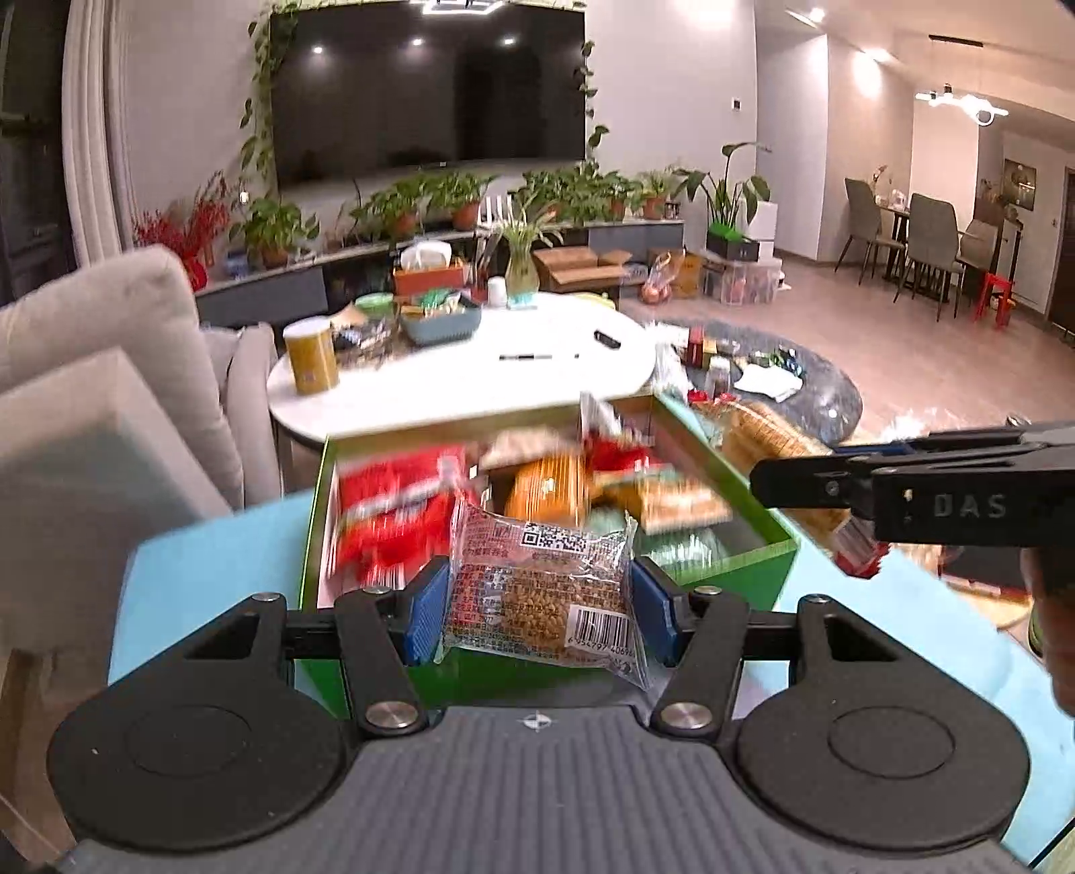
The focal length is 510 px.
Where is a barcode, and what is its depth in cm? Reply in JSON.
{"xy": [600, 632], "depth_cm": 13.3}
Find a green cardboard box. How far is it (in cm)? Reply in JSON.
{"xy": [760, 559], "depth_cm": 25.2}
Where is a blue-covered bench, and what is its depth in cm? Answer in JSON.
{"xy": [202, 572], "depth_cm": 33.0}
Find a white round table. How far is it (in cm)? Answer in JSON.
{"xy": [457, 384], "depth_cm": 82.3}
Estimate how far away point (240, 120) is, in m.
1.590
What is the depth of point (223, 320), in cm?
184.2
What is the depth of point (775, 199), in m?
3.589
